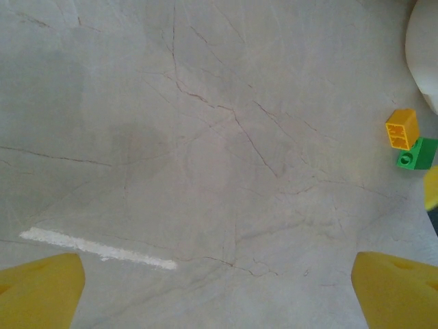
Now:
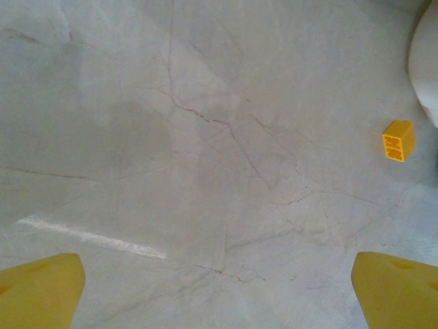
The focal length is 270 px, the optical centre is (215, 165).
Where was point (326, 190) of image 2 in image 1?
[333, 180]
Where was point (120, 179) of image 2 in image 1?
[129, 164]
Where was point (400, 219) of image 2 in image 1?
[410, 213]
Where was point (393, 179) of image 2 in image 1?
[399, 170]
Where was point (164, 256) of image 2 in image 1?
[174, 246]
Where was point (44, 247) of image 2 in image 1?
[55, 233]
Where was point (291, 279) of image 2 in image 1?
[304, 274]
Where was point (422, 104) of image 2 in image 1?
[423, 92]
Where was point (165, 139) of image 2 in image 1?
[171, 124]
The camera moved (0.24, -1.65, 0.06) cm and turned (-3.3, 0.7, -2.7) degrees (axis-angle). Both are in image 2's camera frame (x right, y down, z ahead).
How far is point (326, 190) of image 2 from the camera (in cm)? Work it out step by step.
In image 1: (333, 180)
Lens distortion: small
With the camera's turn undone = (333, 180) rotated by (3.3, -0.7, 2.7) degrees = (328, 170)
Parallax in y = 170 - 190 = -20 px
Pixels from centre = 170 - 165 = 5 px
Depth = (focal length * move down - pixels from centre * move ahead) / parallax = (270 * (-1.65) - 5 * 0.06) / (-20) = (-445.5 - 0.3) / (-20) = -445.8 / (-20) = 22.3 cm
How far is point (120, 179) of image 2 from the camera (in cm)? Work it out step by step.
In image 1: (129, 164)
Lens distortion: small
With the camera's turn undone = (129, 164) rotated by (3.3, -0.7, 2.7) degrees = (126, 144)
Parallax in y = 144 - 179 = -35 px
Pixels from centre = 144 - 165 = -21 px
Depth = (focal length * move down - pixels from centre * move ahead) / parallax = (270 * (-1.65) - (-21) * 0.06) / (-35) = (-445.5 - (-1.26)) / (-35) = -444.24 / (-35) = 12.7 cm
